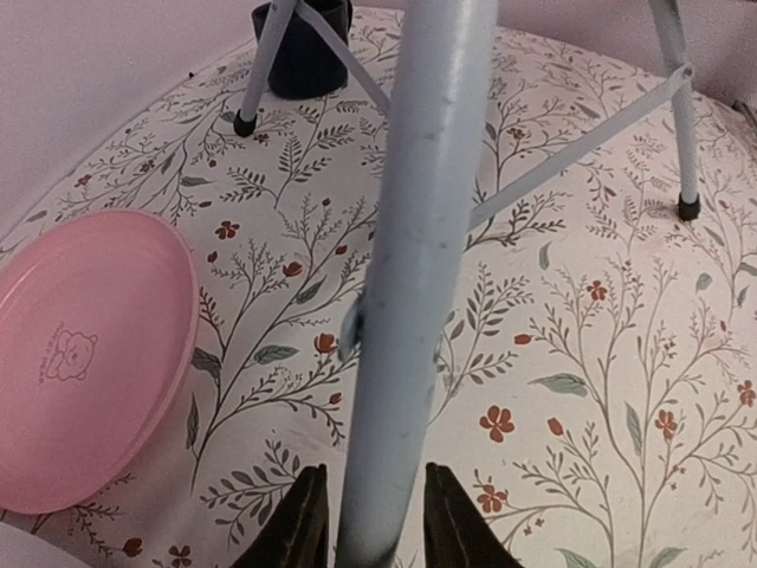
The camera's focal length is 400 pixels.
* **the mug at column 302, row 47 lateral side relative to the gripper:** left
* **the mug at column 302, row 47 vertical alignment error from the gripper axis, hand camera (centimetres; positive means up):** 13.6
* **the mug at column 302, row 47 ahead of fingertips along the approach axis (centimetres):** 30.4
